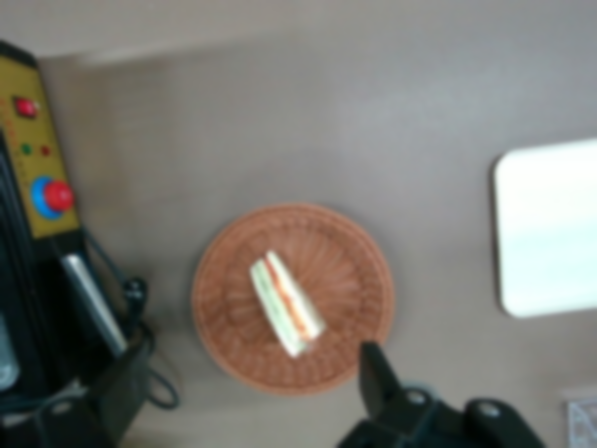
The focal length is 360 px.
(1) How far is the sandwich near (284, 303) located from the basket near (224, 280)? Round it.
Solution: 12cm.
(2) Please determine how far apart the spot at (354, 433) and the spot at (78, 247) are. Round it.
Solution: 58cm.
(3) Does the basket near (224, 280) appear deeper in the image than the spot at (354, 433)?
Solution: Yes.
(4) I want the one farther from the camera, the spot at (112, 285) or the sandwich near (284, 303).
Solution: The spot at (112, 285).
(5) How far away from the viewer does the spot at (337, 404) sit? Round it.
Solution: 61cm.
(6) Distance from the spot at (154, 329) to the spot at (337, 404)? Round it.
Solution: 33cm.
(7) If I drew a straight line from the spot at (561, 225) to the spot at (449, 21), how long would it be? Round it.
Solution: 35cm.
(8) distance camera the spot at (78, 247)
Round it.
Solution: 54cm.
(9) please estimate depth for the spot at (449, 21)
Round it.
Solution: 52cm.
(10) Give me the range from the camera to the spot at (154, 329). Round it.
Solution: 59cm.
